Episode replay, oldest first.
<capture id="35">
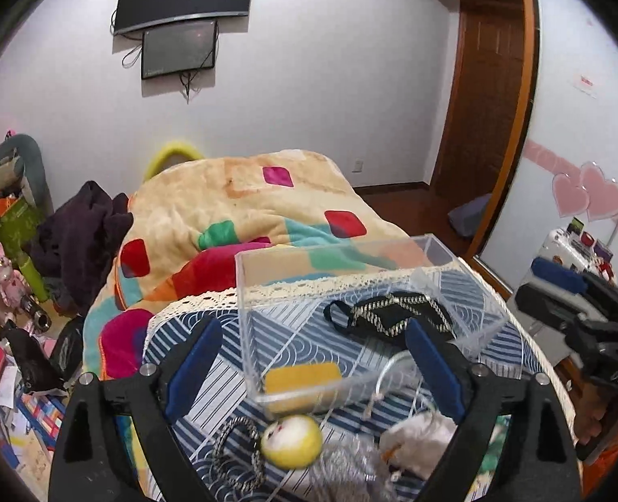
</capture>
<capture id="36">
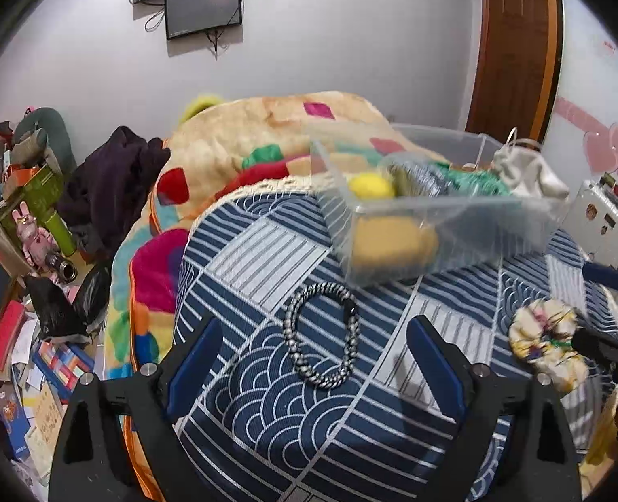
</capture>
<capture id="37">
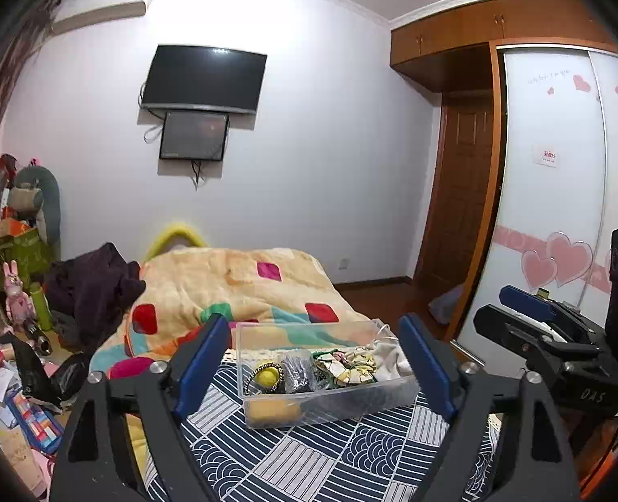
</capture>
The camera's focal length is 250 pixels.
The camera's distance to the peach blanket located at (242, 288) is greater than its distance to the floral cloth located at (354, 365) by 0.437 m.
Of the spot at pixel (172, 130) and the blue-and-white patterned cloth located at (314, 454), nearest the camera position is the blue-and-white patterned cloth located at (314, 454).
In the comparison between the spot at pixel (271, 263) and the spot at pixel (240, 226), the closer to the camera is the spot at pixel (271, 263).
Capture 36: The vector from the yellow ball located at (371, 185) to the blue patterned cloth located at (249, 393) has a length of 0.174 m.
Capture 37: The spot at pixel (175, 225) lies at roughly 1.376 m from the camera.
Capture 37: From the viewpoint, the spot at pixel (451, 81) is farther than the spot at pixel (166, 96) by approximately 0.487 m.
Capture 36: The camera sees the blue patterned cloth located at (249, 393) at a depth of 0.120 m.
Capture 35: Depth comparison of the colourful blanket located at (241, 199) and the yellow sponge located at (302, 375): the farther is the colourful blanket.
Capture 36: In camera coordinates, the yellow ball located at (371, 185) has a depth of 0.195 m.
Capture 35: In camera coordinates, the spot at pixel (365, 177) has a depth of 1.891 m.
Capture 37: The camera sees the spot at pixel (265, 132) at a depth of 1.438 m.
